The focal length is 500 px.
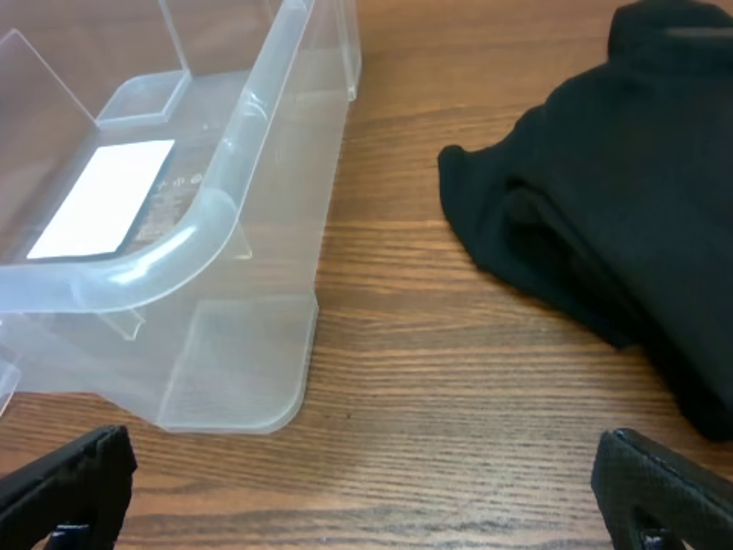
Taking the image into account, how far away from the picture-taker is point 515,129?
1.056ft

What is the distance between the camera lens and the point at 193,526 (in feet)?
0.69

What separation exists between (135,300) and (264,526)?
11.6 centimetres

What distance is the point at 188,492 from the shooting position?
22.1cm

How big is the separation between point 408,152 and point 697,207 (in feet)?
0.63

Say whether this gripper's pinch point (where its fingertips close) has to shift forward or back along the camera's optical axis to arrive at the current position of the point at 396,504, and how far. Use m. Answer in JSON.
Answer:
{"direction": "forward", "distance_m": 0.107}

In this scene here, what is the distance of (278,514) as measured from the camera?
20.8 centimetres

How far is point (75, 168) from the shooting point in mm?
401

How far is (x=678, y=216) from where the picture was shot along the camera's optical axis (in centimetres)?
19.7

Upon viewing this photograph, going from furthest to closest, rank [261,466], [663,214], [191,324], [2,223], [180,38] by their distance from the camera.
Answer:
[180,38], [2,223], [261,466], [663,214], [191,324]

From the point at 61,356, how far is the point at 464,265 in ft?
0.64

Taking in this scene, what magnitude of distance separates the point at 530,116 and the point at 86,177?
33.7cm

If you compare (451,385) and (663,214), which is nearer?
(663,214)

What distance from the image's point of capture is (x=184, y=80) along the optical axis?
0.47 m

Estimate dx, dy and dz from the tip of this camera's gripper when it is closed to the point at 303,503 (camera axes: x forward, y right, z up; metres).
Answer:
(0.114, -0.026, -0.062)

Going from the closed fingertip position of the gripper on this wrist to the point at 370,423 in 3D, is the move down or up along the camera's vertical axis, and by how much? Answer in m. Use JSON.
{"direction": "down", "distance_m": 0.033}

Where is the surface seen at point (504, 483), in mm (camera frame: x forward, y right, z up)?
(200, 56, -84)

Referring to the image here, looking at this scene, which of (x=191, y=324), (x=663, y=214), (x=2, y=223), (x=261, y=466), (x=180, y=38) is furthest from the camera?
(x=180, y=38)

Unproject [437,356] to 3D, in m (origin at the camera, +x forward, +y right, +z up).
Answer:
(0.242, 0.035, -0.040)

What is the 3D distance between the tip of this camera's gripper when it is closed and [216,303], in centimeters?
10.4

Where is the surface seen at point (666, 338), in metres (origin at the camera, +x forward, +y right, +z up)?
(0.179, 0.108, -0.023)

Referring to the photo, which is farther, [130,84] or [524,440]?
[130,84]

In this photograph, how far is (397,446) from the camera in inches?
8.54

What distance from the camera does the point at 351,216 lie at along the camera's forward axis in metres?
0.32

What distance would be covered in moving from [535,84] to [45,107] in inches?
15.20

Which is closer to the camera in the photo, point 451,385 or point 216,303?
point 216,303

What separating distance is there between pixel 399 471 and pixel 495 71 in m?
0.32
